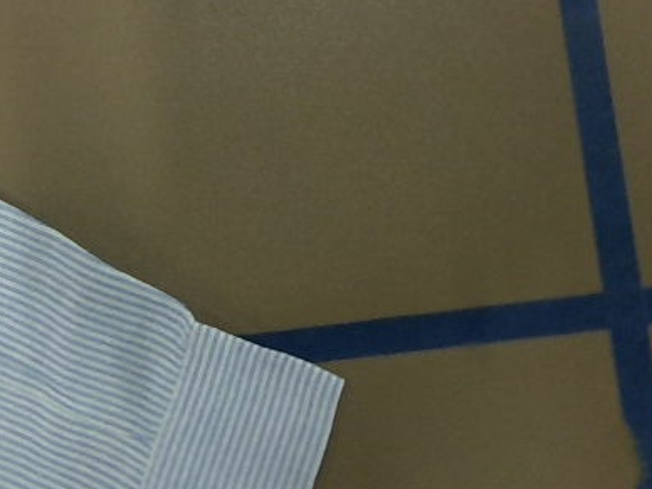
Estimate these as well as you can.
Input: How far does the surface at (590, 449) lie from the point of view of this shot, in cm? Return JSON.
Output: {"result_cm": 21.7}
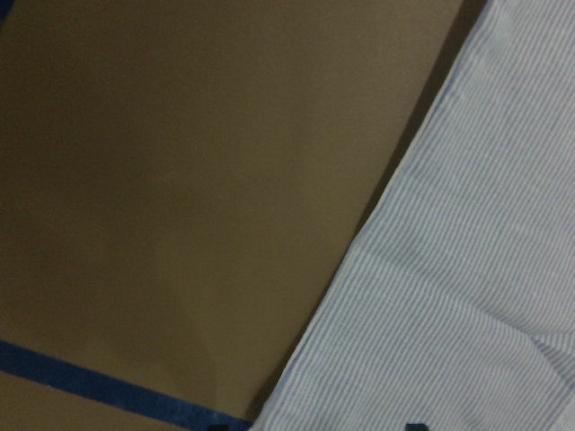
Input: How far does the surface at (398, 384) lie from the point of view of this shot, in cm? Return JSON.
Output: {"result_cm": 17.6}
